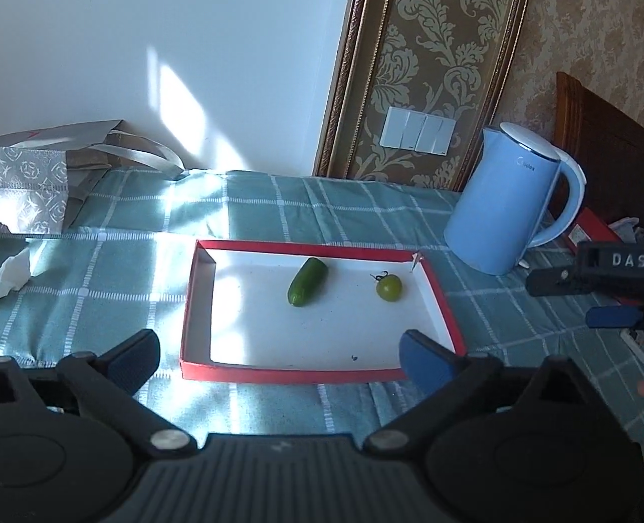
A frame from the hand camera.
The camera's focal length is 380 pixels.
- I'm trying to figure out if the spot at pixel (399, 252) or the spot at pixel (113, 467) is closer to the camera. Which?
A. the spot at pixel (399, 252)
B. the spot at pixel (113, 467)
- B
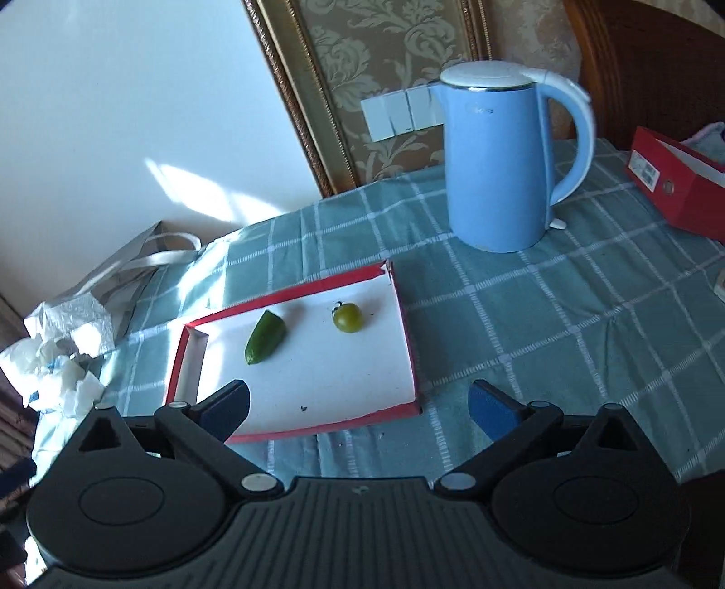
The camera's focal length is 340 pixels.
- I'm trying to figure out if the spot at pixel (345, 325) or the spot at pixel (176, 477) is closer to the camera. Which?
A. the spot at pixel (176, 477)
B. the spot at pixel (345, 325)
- A
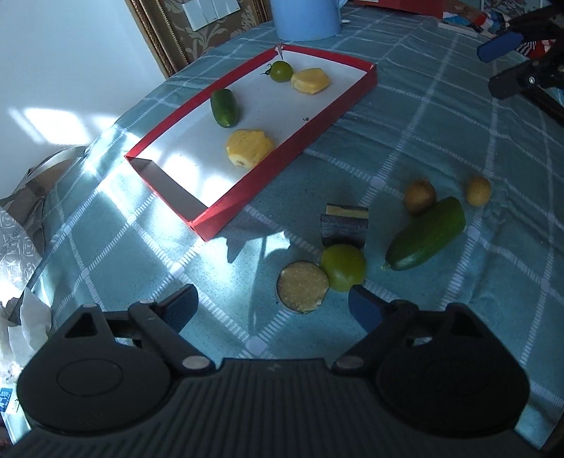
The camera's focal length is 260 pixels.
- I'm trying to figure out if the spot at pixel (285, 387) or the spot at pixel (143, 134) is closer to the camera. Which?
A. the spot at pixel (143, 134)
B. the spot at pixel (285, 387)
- B
